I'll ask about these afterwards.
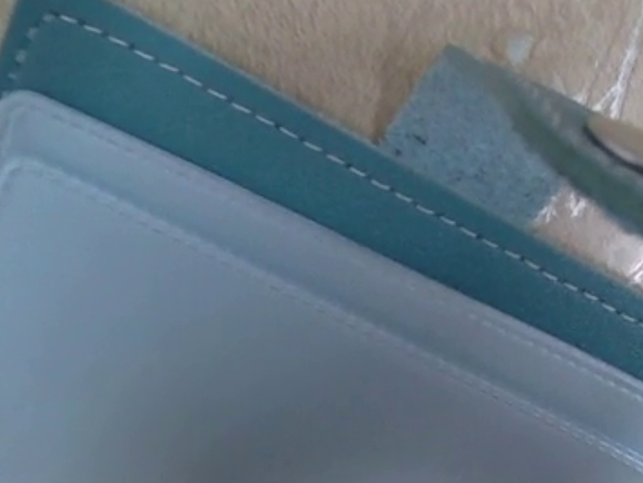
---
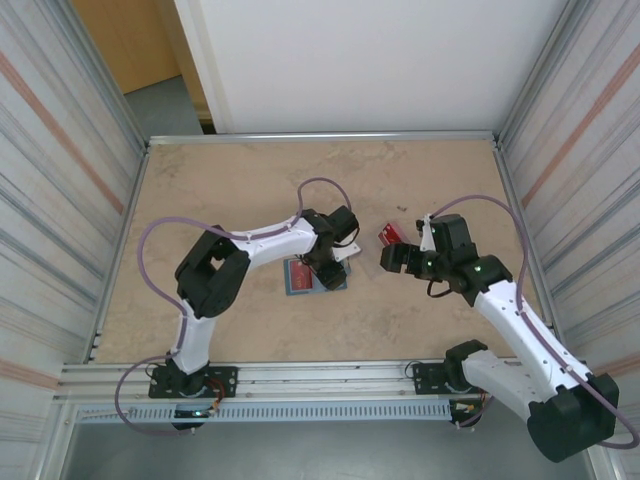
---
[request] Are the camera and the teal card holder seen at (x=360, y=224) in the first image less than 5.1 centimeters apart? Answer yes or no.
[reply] no
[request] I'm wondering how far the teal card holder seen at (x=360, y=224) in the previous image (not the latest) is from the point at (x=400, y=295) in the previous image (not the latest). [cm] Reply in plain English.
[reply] The direct distance between the point at (x=400, y=295) in the previous image (not the latest) and the teal card holder seen at (x=360, y=224) in the previous image (not the latest) works out to 1.0 centimeters.
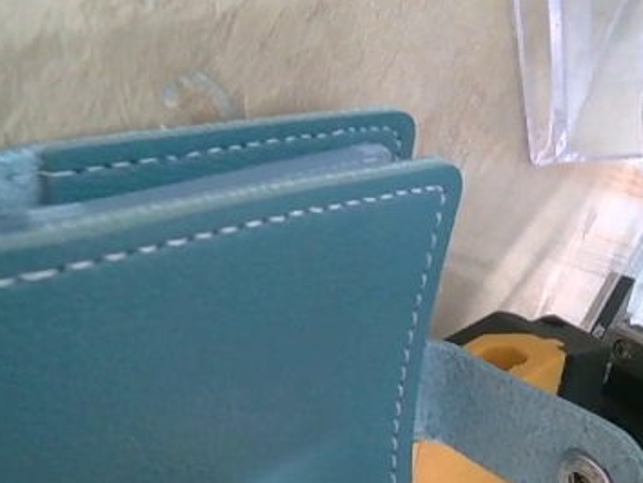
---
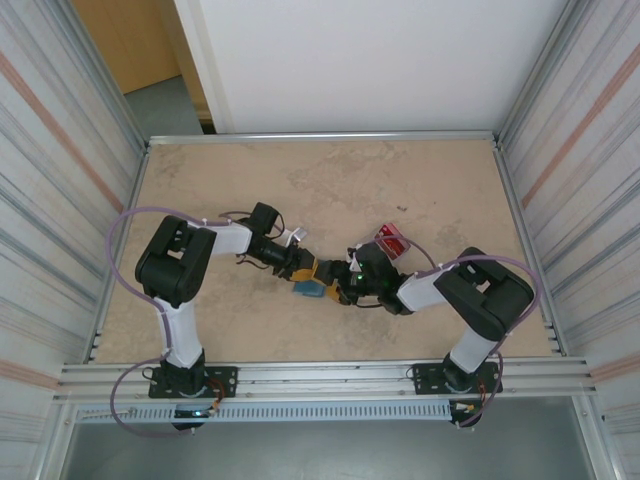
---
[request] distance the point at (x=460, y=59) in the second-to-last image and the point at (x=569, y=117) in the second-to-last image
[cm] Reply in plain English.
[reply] distance from the point at (x=460, y=59) in the second-to-last image to the point at (x=569, y=117) in the second-to-last image is roughly 8.4 centimeters
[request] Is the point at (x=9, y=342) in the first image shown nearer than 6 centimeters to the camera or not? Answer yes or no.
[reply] no
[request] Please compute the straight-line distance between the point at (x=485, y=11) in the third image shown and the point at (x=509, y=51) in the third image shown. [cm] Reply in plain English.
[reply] The 3D distance between the point at (x=485, y=11) in the third image shown and the point at (x=509, y=51) in the third image shown comes to 2.2 centimeters.
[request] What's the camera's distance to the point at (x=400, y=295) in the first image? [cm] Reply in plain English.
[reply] The distance from the camera to the point at (x=400, y=295) in the first image is 8.9 centimeters.
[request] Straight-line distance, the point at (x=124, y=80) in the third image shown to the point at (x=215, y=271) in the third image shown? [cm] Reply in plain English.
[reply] distance from the point at (x=124, y=80) in the third image shown to the point at (x=215, y=271) in the third image shown is roughly 2.1 centimeters
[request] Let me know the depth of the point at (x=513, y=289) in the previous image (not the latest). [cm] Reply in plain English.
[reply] The estimated depth of the point at (x=513, y=289) in the previous image (not the latest) from the camera is 23.8 centimeters.
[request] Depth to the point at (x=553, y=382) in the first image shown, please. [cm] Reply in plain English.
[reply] The distance from the camera to the point at (x=553, y=382) in the first image shown comes out to 9.2 centimeters.
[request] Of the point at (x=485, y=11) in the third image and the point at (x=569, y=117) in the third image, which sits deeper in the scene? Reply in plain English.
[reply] Measured from the camera, the farther of the point at (x=485, y=11) in the third image and the point at (x=569, y=117) in the third image is the point at (x=569, y=117) in the third image.
